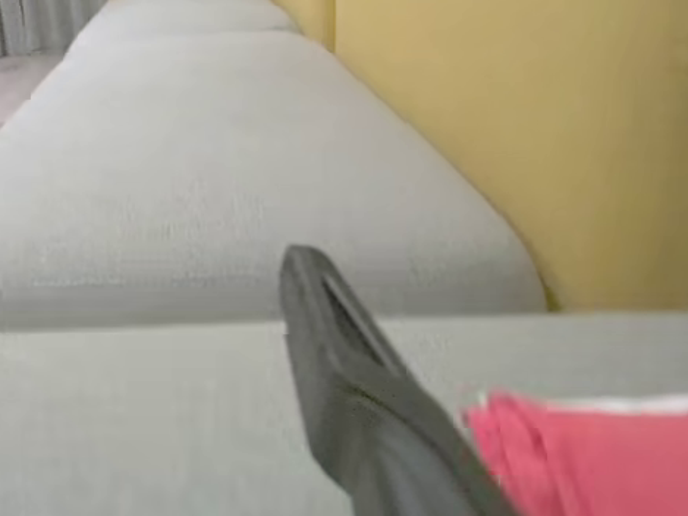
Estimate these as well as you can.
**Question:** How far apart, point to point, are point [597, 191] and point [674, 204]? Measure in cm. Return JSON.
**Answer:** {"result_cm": 5.5}

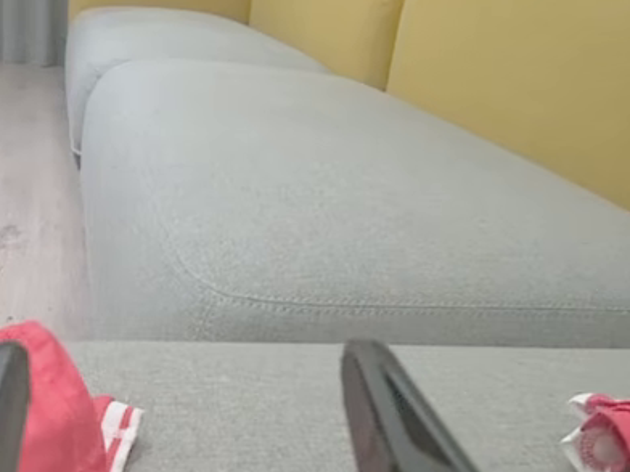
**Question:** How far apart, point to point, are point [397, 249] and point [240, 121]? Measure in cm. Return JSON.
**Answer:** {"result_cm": 39.9}

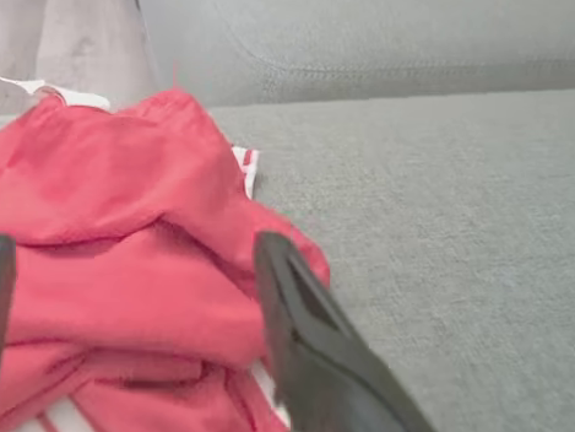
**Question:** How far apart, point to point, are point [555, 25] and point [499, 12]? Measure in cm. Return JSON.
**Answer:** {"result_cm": 5.4}

